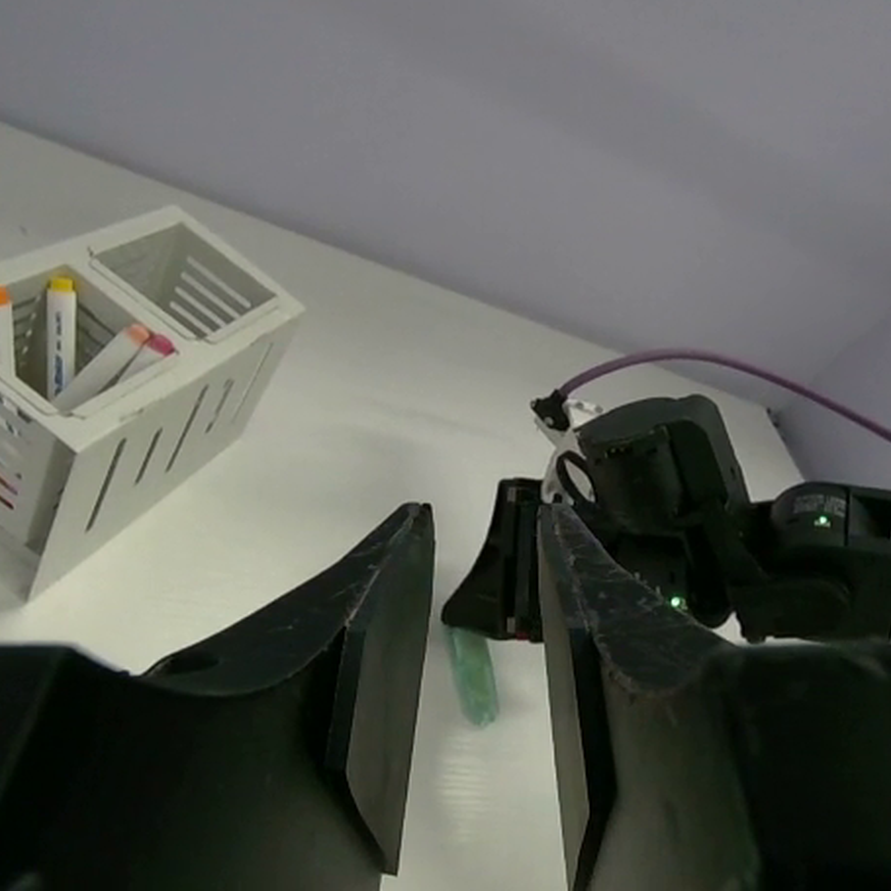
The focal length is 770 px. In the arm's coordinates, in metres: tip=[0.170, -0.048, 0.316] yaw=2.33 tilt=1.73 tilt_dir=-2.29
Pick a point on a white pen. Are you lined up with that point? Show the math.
White pen: pixel (61, 294)
Going straight down, the gripper lands: below the image
Offset right in the image: about -0.150 m
Offset up in the image: about 0.243 m
Image right, in the arm's axes = (cos(yaw), sin(yaw)) = (cos(2.33), sin(2.33)) = (-0.688, 0.725)
Image up, in the arm's axes = (-sin(yaw), cos(yaw)) = (-0.725, -0.688)
Move = offset right * image right + offset up * image up = -0.150 * (-0.688, 0.725) + 0.243 * (-0.725, -0.688) = (-0.073, -0.276) m
Target = tip + move = (0.170, -0.048) + (-0.073, -0.276) = (0.097, -0.324) m
Length of the move = sqrt((-0.073)^2 + (-0.276)^2) = 0.285 m
Lined up (within 0.02 m)? 0.285 >= 0.02, so no
